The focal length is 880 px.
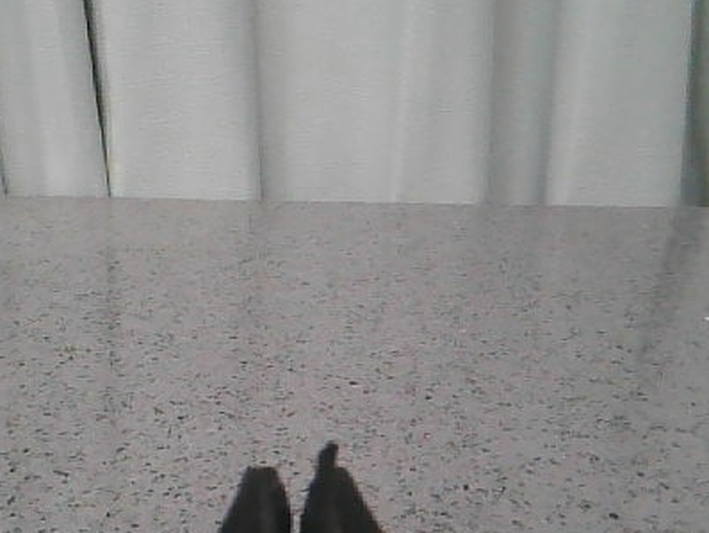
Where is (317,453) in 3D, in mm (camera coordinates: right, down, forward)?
(-13, 67, 311)

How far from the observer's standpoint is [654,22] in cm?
59.8

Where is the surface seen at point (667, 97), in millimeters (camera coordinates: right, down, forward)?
(212, -115, 619)

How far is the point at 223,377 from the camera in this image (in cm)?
36.2

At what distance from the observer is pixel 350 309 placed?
1.430ft

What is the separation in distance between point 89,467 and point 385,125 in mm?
371

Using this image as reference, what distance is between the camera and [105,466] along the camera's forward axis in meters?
0.299

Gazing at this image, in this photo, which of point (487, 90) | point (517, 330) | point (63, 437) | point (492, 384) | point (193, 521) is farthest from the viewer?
point (487, 90)

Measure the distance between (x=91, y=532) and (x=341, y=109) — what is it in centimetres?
40.4

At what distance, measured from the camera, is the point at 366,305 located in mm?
441

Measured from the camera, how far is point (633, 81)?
607 millimetres

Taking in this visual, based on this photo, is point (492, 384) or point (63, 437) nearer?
point (63, 437)

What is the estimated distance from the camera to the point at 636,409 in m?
0.350

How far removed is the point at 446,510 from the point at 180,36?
40.0cm

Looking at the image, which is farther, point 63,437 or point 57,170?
point 57,170

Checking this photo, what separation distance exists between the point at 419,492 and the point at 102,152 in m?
0.404

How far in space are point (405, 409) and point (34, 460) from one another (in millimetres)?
139

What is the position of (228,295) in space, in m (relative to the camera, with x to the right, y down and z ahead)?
(-0.065, 0.015, 0.449)

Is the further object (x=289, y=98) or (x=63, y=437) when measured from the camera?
(x=289, y=98)

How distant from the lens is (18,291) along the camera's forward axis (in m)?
0.447

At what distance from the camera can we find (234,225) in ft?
1.839

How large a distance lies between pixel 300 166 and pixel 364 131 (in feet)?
0.179

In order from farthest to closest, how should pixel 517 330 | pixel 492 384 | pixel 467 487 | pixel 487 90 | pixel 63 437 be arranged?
pixel 487 90 > pixel 517 330 > pixel 492 384 > pixel 63 437 > pixel 467 487
